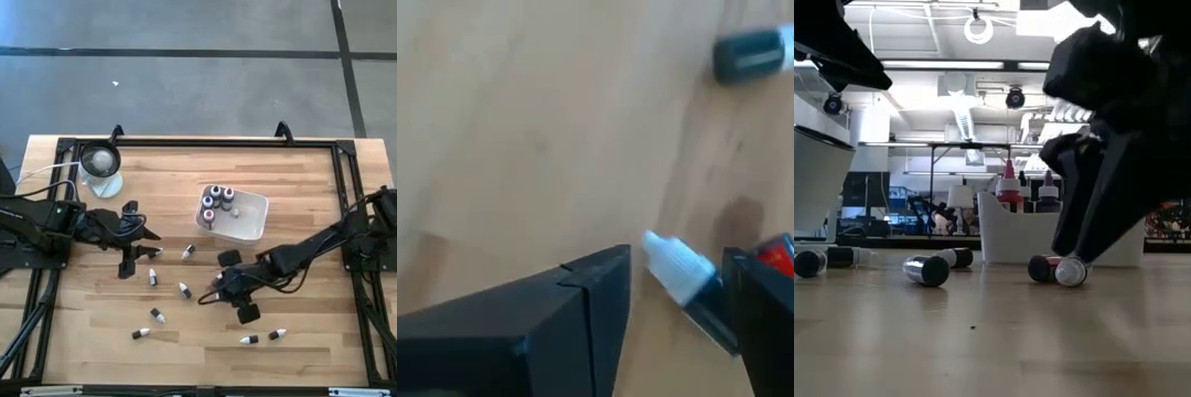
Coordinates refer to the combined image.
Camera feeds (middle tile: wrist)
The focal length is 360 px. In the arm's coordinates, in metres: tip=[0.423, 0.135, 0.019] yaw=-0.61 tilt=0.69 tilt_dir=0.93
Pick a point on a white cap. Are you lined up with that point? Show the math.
White cap: at (680, 274)
Going straight down, the gripper lands at: (680, 260)
Gap right in the picture ≈ 0.000 m
Gap up in the picture ≈ -0.004 m
Picture right, in the arm's axes = (cos(yaw), sin(yaw)) = (cos(-0.61), sin(-0.61)) = (0.820, -0.573)
Picture up, in the arm's axes = (-sin(yaw), cos(yaw)) = (0.573, 0.820)
Move = gap right · picture right + gap up · picture up = 0.000 · (0.820, -0.573) + (-0.004) · (0.573, 0.820) = (-0.002, -0.003) m
Goal = tip + move = (0.423, 0.135) + (-0.002, -0.003) = (0.421, 0.132) m
Length of the move = √((-0.002)² + (-0.003)²) = 0.004 m
Lined up (within 0.02 m)? 0.004 < 0.02, so yes
